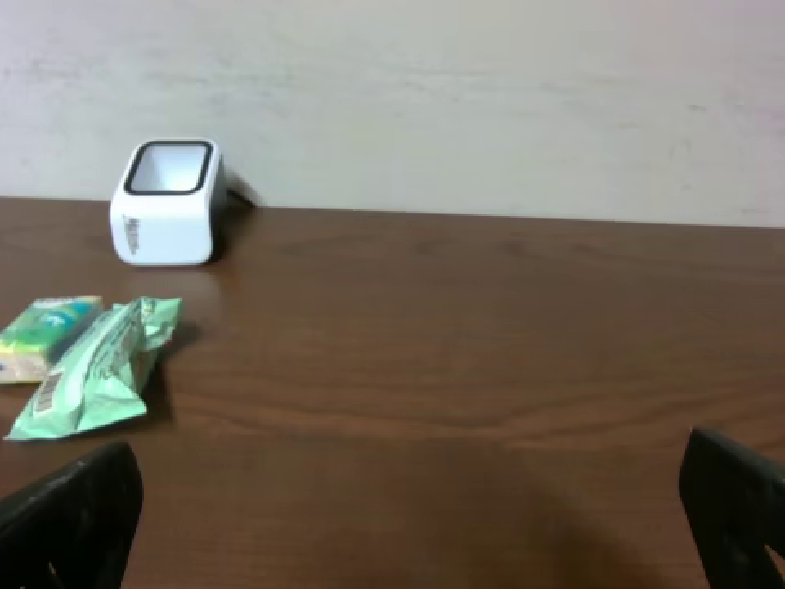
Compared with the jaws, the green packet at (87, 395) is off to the left.
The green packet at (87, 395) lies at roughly 298 mm from the camera.
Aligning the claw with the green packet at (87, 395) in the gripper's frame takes 178 mm to the left and 105 mm down.
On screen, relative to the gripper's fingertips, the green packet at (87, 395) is higher.
